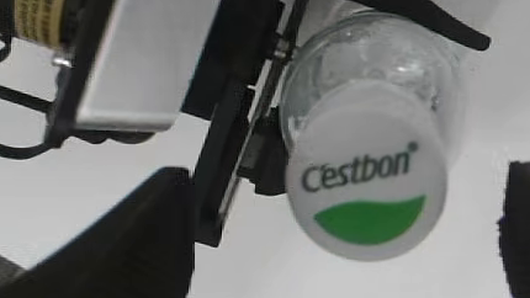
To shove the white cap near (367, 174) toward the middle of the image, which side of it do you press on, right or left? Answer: right
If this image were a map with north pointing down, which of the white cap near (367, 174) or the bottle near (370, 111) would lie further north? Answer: the white cap
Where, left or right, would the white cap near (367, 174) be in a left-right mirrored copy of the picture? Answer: left
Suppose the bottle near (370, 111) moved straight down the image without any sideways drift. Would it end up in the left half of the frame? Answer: no
